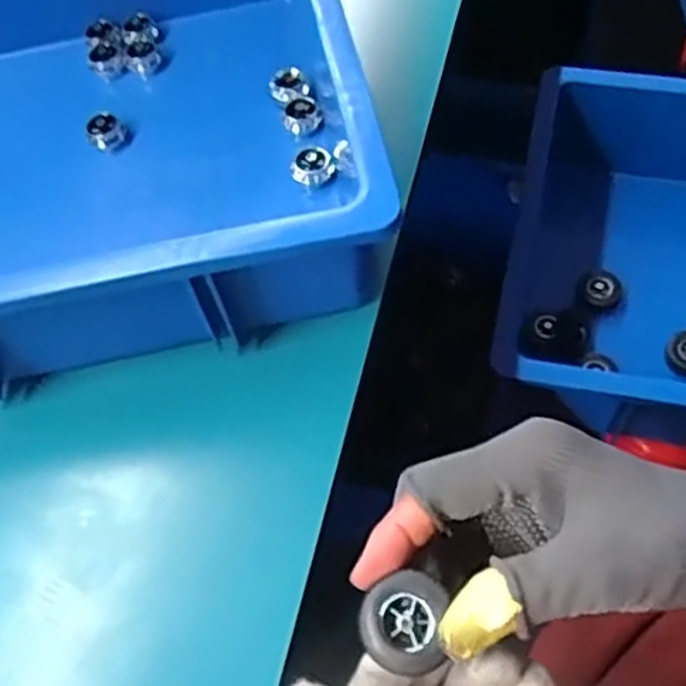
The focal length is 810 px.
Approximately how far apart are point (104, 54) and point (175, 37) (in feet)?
0.16

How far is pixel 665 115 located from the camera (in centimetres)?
70.2

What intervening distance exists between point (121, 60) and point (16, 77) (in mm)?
75

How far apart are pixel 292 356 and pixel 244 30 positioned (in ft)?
0.84

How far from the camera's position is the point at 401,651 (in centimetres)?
30.5

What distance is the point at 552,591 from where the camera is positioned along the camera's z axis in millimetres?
296

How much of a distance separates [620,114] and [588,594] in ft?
1.75

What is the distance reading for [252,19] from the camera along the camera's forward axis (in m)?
0.56

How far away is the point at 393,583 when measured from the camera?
0.31 m

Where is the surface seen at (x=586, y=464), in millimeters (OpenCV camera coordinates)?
(96, 48, 319)

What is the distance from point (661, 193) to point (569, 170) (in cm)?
10.6

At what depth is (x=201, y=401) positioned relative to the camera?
1.523 ft

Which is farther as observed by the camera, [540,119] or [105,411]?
[540,119]

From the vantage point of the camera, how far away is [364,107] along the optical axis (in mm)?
395

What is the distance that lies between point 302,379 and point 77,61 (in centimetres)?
28.1

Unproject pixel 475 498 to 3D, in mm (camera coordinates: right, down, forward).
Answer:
(52, 61, 316)

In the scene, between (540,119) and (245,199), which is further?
(540,119)

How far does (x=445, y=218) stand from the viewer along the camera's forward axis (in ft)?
3.45

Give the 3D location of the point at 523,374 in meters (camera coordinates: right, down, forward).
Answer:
(0.127, 0.022, 0.567)

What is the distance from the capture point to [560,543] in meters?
0.30

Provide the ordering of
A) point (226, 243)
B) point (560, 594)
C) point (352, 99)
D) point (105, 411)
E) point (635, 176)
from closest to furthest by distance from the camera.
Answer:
point (560, 594) < point (226, 243) < point (352, 99) < point (105, 411) < point (635, 176)

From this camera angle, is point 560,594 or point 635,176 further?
point 635,176

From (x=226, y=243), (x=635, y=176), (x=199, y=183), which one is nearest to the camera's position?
(x=226, y=243)
